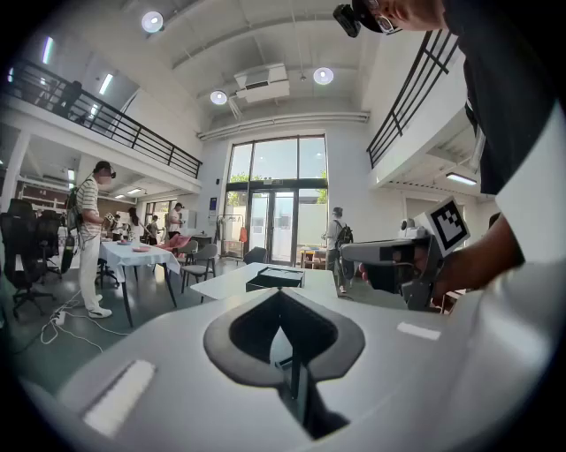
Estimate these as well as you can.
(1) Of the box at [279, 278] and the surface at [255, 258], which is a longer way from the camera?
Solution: surface at [255, 258]
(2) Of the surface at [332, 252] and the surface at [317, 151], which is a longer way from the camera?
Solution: surface at [317, 151]
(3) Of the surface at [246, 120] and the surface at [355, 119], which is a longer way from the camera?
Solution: surface at [246, 120]
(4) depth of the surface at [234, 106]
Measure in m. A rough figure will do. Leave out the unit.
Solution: 3.6
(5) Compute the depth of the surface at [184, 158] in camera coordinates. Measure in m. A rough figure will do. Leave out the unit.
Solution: 3.7
